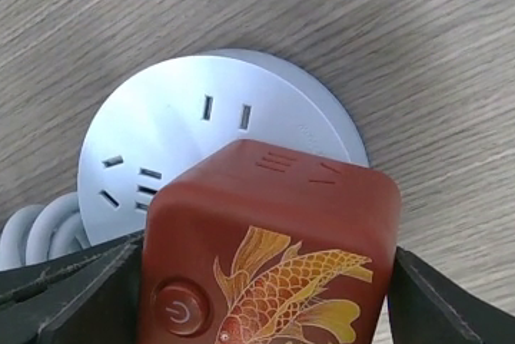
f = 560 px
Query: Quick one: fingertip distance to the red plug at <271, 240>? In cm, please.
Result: 3.3 cm.
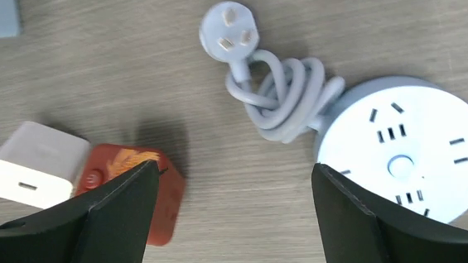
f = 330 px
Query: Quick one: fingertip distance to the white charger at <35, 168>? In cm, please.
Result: 15.5 cm.
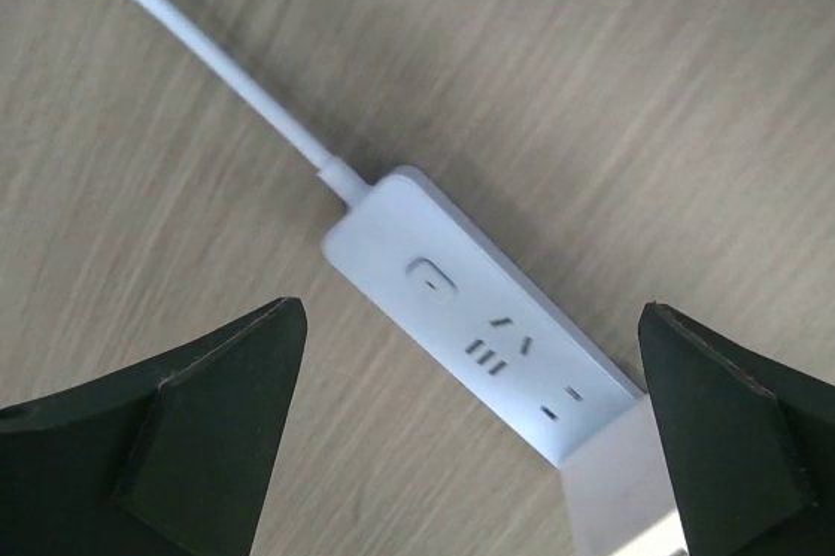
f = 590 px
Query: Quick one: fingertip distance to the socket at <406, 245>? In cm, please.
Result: 6.5 cm.
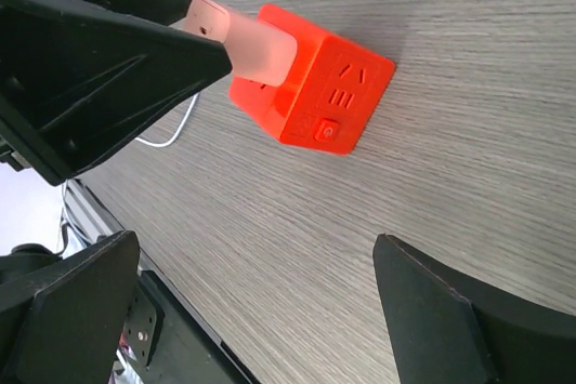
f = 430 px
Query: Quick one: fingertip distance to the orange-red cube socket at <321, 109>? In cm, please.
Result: 10.2 cm.
